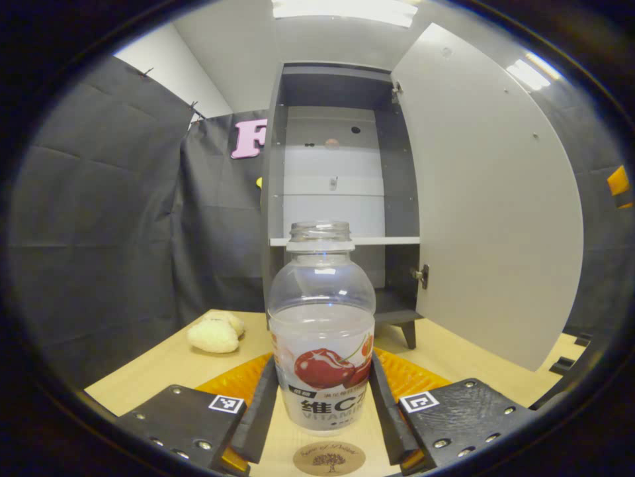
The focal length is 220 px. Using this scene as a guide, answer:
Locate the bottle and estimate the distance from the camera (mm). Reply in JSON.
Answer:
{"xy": [321, 324], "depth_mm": 96}

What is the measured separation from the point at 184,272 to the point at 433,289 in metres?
1.041

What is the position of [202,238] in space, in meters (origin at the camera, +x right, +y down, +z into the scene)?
(-0.560, -0.003, 0.925)

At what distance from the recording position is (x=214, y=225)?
0.942 metres

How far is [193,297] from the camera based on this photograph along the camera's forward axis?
89.3cm

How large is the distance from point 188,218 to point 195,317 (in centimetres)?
57.3

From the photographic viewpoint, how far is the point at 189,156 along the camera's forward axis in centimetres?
95.2

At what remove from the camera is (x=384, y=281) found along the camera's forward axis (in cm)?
68.6

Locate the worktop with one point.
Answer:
[159,371]

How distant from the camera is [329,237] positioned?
11.4 cm

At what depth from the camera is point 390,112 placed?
21.37 inches

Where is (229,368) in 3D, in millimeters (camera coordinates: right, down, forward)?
(-204, 340, 370)

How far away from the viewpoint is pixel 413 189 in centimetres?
48.8

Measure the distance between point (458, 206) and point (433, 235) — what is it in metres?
0.098

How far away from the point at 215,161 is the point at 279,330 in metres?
1.189

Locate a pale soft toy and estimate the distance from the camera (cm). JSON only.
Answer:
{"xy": [215, 333], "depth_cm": 43.3}

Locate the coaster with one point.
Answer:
[329,458]

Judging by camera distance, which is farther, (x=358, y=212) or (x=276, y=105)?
(x=358, y=212)

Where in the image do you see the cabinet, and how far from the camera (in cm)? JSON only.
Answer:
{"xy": [331, 199], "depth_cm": 69.4}

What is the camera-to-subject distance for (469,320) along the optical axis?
0.256m

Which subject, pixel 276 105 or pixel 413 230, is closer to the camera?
pixel 276 105

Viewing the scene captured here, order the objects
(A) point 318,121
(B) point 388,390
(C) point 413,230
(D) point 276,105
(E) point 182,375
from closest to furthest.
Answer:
(B) point 388,390
(E) point 182,375
(D) point 276,105
(C) point 413,230
(A) point 318,121
